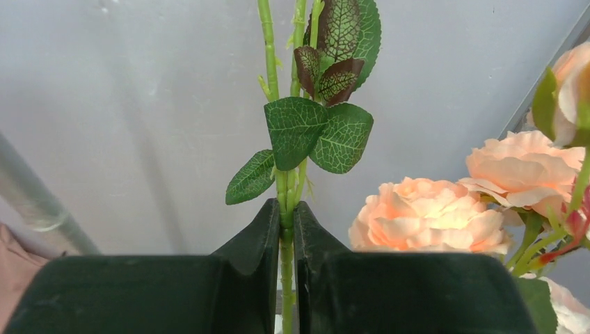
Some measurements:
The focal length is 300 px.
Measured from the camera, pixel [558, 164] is 0.12 metres away.
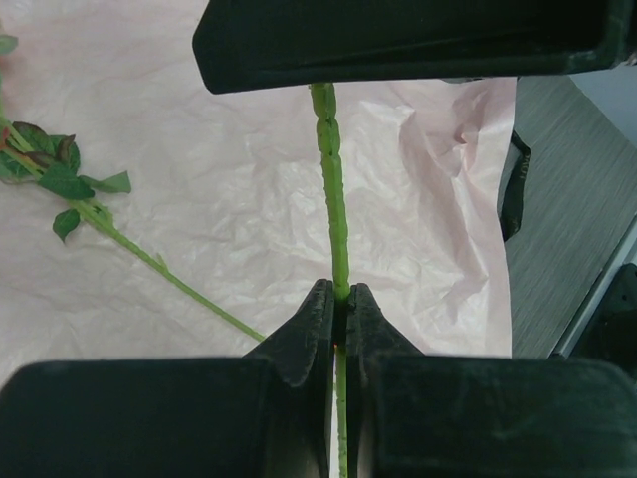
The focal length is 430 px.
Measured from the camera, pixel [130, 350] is 0.31 metres away.
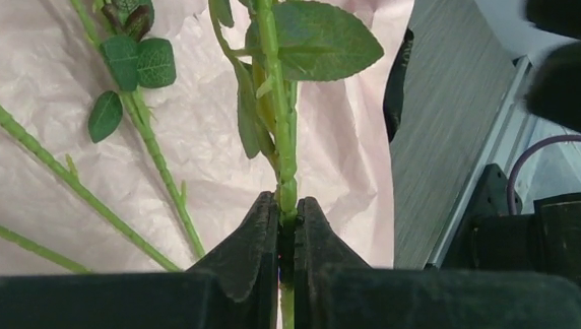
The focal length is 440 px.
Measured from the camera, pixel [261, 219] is 0.11 metres away.
